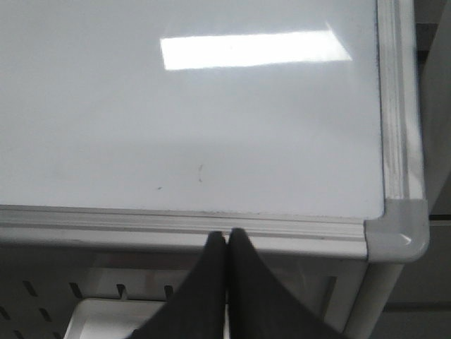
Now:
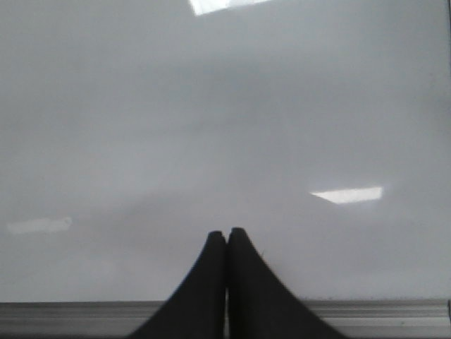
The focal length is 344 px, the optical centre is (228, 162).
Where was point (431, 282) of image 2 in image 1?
[349, 201]
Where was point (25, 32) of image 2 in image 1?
out of view
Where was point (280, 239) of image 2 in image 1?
[219, 156]
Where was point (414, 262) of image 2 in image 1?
[335, 183]
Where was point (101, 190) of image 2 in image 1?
[50, 94]
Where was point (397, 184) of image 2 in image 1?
[325, 115]
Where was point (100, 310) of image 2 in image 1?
[23, 210]
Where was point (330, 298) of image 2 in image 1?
[258, 212]
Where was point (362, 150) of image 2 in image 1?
[299, 83]
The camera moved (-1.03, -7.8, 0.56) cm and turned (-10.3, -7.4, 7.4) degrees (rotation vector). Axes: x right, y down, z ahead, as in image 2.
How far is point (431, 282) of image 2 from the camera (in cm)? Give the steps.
Same point in image 1: (349, 201)
Lens distortion: small
With the camera's turn undone = (349, 201) rotated by (10.3, 7.4, -7.4) degrees = (402, 120)
Shift in y = 120 − 282 = -162 px
Pixels from centre = 120 − 162 = -42 px
Depth = (focal length × move down − pixels from centre × move ahead) ÷ shift = (344 × (-7.8) − (-42) × 0.56) ÷ (-162) = (-2683.2 − (-23.52)) ÷ (-162) = -2659.68 ÷ (-162) = 16.4 cm
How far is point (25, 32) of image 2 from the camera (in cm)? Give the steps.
Same point in image 1: out of view, so can't triangulate
Depth by eye ≈ 19.5 cm
